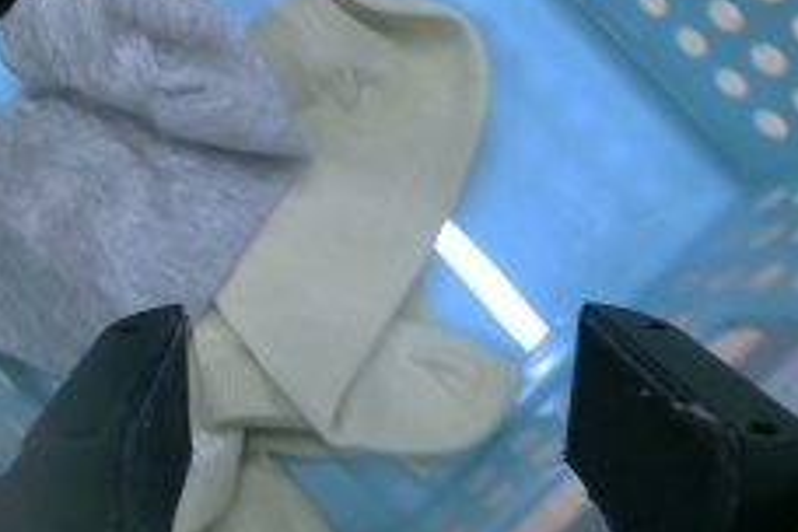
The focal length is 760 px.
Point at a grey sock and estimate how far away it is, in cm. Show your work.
Pixel: (141, 155)
Edges: (9, 111), (232, 262)
Apparent span = sqrt((232 - 9)**2 + (262 - 111)**2) = 269 px
Actual span ~ 7.6 cm
Distance from the camera = focal length * actual span / apparent span = 760 * 7.6 / 269 = 21.5 cm
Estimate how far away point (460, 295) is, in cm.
21.9
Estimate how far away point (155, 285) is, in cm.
20.0
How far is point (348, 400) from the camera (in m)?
0.196
